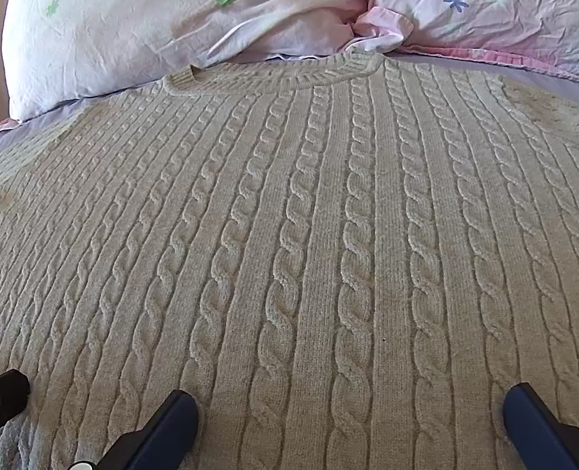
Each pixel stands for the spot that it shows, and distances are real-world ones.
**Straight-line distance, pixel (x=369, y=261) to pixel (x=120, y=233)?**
Just about 5 inches.

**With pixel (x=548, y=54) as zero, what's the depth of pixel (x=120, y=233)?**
-5 inches.

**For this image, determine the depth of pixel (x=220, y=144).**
About 9 inches.

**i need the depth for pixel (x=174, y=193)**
Looks like 8 inches.

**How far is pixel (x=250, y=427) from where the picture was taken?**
That's 4 inches.

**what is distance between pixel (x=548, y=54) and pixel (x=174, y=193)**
Just about 16 inches.

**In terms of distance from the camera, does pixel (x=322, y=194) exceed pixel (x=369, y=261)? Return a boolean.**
True

